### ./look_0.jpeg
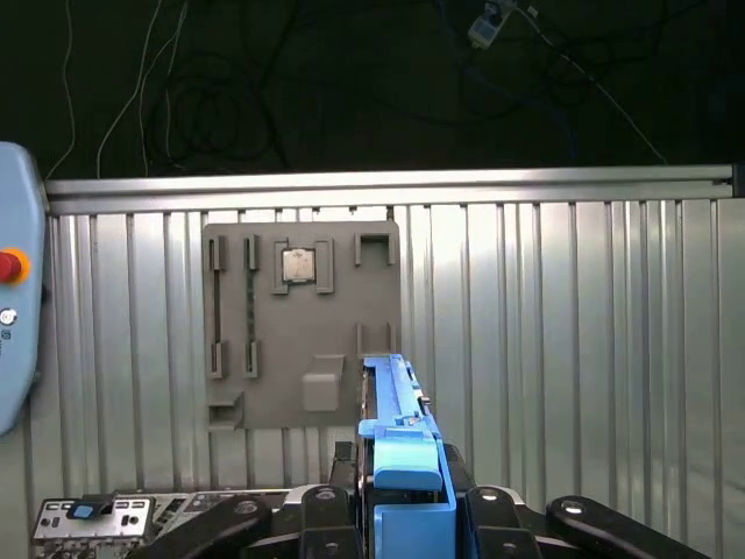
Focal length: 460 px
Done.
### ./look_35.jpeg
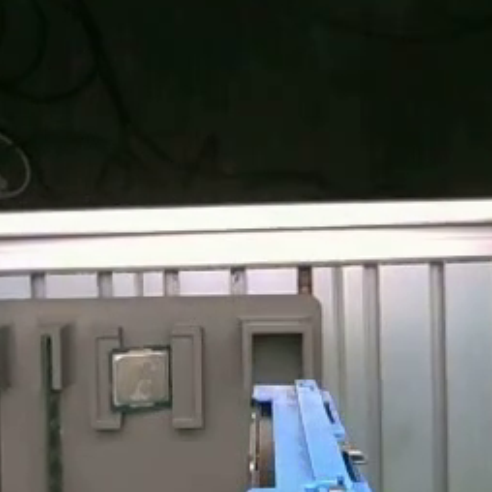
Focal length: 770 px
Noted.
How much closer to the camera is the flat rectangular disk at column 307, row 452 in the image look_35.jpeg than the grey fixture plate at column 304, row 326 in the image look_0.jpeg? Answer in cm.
30.9 centimetres.
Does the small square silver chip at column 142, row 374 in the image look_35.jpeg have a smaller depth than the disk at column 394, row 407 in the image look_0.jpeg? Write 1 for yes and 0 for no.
0
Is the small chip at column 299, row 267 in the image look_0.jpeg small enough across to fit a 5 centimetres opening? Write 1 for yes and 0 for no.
1
